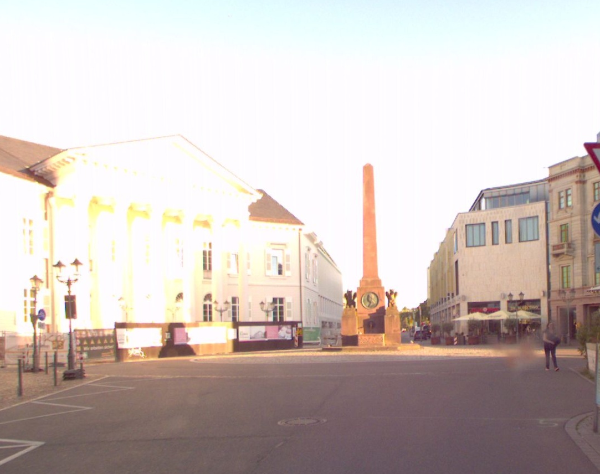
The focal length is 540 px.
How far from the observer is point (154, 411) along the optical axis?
10374 millimetres

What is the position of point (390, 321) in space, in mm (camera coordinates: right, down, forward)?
(5529, 5025, 31794)

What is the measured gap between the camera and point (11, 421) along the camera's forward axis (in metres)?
10.5

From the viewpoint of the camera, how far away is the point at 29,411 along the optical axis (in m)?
11.8

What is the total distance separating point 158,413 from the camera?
33.4ft

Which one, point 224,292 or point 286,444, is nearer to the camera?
point 286,444

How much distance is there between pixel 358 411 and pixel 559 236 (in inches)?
1879

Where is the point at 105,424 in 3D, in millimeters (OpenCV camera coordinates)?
(-3191, 3119, 9244)

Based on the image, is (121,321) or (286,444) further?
(121,321)

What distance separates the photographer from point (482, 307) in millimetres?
55813

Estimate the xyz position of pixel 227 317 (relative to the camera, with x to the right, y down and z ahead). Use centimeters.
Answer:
(-699, 815, 5545)

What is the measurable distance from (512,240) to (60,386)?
4783 cm

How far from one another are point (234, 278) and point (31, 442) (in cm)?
4953

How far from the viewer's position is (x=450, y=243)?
208 ft

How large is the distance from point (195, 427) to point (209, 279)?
47160 mm

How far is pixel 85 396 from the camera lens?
1401cm

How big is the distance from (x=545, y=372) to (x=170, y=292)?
40.9 meters

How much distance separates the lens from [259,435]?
24.3 ft

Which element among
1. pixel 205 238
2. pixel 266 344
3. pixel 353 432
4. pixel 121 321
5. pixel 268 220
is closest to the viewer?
pixel 353 432

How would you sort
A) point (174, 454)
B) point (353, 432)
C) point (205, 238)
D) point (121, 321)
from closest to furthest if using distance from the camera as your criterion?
point (174, 454) < point (353, 432) < point (121, 321) < point (205, 238)

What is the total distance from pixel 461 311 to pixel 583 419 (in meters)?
51.1

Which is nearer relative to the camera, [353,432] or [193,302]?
[353,432]

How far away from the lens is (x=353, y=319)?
32260mm
